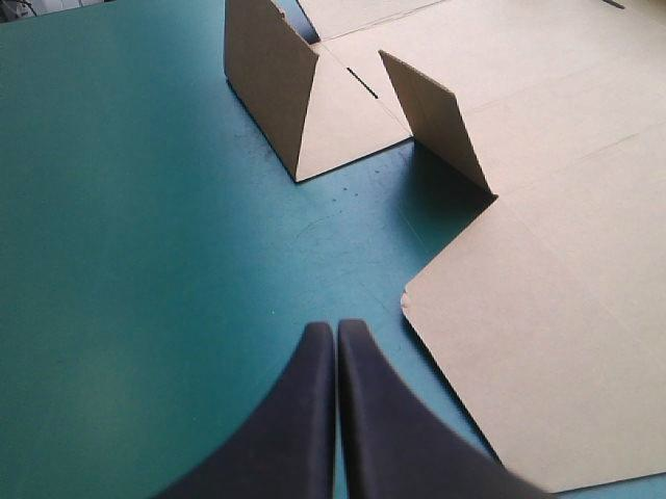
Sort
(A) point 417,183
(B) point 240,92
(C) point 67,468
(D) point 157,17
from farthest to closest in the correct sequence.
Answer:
(D) point 157,17, (B) point 240,92, (A) point 417,183, (C) point 67,468

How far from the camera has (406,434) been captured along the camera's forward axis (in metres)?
0.07

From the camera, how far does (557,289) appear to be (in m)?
0.30

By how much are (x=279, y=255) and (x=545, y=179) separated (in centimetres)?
19.5

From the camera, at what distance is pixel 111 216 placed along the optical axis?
1.252ft

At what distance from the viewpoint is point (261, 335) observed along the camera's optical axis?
300 millimetres

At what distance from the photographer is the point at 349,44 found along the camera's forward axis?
1.721 feet

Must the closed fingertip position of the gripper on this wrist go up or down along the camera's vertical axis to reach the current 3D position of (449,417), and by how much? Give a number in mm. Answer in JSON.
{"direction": "down", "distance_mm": 65}

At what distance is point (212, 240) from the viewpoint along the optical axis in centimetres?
35.5

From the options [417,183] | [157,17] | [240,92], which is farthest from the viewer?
[157,17]

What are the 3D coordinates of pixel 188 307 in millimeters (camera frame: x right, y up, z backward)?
(-86, -51, -318)

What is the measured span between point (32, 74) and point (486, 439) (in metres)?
0.55

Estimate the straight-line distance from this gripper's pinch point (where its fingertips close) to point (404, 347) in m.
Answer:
0.17

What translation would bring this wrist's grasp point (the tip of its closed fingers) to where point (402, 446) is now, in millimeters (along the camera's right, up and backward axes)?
(8, 2, 51)

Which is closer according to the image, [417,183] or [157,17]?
[417,183]

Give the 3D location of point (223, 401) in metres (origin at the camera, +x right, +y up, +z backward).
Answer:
(-0.056, -0.095, -0.274)

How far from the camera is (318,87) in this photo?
18.64 inches

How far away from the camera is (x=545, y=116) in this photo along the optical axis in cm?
41.3

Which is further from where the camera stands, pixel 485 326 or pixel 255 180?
pixel 255 180

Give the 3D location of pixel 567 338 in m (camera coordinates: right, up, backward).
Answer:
(0.129, -0.062, -0.281)

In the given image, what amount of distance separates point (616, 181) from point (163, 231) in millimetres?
316

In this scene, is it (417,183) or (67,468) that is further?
(417,183)

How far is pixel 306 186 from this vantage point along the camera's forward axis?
0.38 m

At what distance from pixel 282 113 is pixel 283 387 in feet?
1.09

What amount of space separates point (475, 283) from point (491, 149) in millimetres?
129

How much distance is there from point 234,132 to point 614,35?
364mm

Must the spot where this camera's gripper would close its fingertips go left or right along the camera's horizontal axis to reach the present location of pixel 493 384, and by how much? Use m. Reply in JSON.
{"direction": "right", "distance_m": 0.083}
